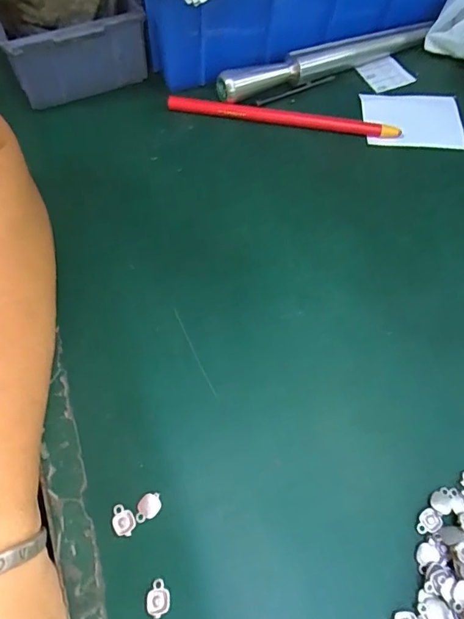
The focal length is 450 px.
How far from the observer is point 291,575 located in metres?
0.206

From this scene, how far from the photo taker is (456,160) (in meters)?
0.333

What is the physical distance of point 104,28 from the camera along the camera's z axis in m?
0.300

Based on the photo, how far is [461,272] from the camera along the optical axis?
11.30 inches

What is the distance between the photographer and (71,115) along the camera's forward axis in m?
0.339

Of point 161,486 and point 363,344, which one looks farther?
point 363,344

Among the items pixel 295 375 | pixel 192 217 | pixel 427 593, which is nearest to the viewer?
pixel 427 593

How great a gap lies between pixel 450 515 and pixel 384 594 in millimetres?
49

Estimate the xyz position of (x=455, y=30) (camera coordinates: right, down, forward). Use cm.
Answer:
(17.3, -21.6, 35.0)

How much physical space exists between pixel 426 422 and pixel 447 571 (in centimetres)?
6.9

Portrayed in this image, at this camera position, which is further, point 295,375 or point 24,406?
point 295,375

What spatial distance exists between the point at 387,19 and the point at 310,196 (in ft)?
0.592

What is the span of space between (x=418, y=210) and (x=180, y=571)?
0.262 metres

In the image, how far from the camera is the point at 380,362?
0.834ft

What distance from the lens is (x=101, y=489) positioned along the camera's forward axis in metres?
0.217

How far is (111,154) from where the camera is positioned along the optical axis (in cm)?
32.3

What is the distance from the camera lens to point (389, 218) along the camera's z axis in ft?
0.995

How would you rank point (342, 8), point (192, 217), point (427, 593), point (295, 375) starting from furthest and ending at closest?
point (342, 8)
point (192, 217)
point (295, 375)
point (427, 593)

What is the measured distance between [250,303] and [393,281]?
9.1 centimetres

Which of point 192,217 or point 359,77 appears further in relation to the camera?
point 359,77

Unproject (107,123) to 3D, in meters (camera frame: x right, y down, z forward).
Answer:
(-0.093, -0.138, 0.336)

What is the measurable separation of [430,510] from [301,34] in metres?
0.333

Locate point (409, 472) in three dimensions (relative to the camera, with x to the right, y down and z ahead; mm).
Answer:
(90, 82, 228)
